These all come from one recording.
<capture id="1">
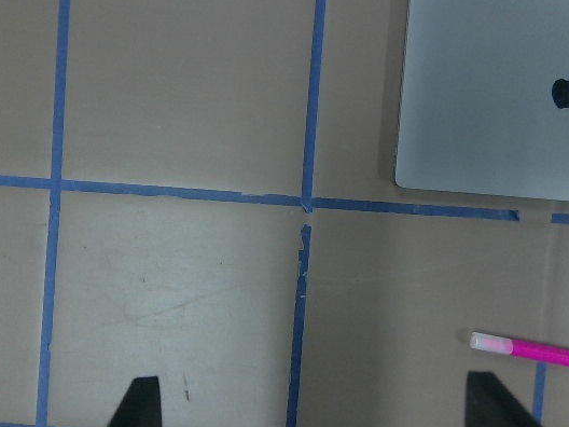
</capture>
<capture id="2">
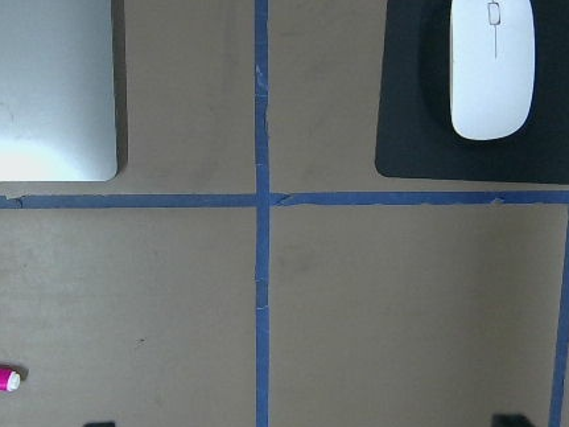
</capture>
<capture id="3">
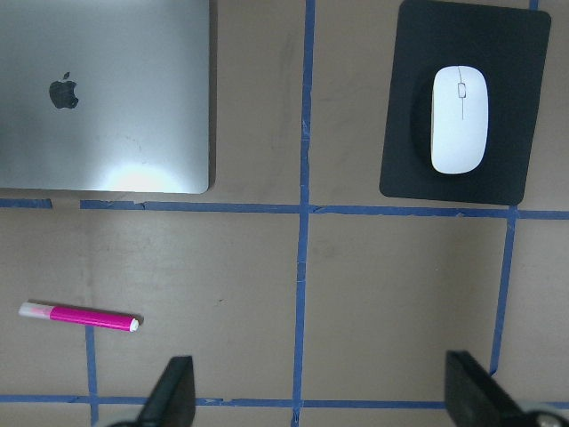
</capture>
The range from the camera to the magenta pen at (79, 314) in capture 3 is 47 centimetres.
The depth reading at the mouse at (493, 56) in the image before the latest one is 42 centimetres.
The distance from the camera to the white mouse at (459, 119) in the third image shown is 42 centimetres.
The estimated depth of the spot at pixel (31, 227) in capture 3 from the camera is 46 centimetres.
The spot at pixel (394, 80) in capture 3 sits 44 centimetres from the camera.
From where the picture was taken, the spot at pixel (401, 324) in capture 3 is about 49 centimetres away.
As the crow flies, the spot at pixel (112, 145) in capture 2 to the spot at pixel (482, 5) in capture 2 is 28 centimetres.
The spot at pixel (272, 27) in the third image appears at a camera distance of 43 centimetres.
